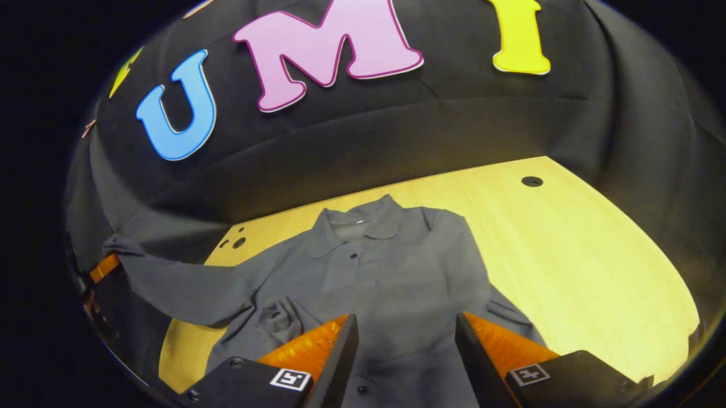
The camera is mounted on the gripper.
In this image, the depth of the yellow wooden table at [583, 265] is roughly 199 mm.
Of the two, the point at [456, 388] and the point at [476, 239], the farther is the point at [476, 239].
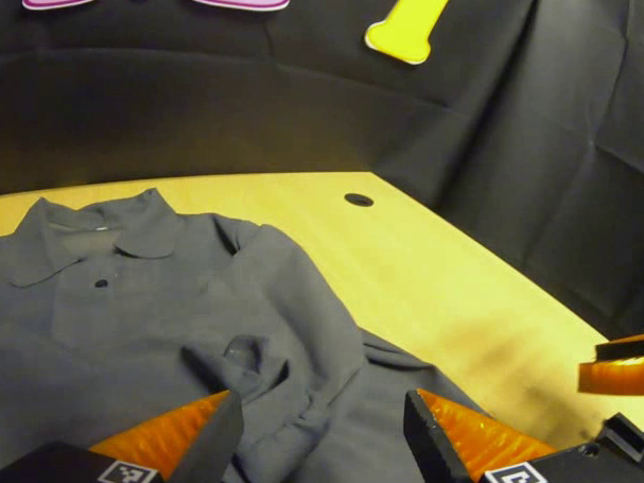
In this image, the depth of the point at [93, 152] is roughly 400 mm.
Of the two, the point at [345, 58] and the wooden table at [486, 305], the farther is the point at [345, 58].
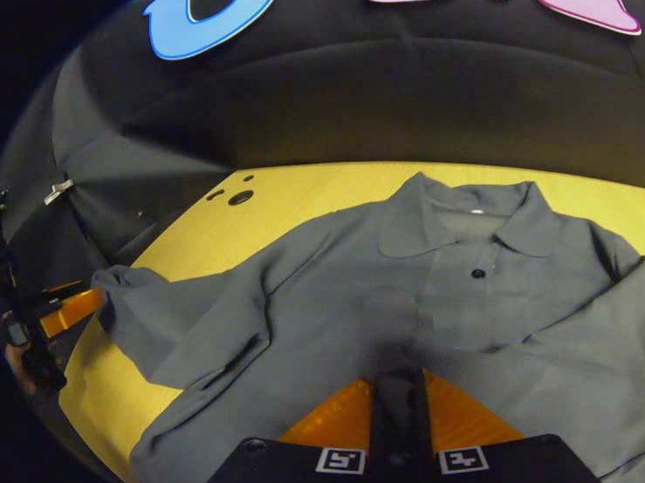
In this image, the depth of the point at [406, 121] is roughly 378 mm.
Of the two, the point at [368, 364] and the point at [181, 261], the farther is the point at [181, 261].
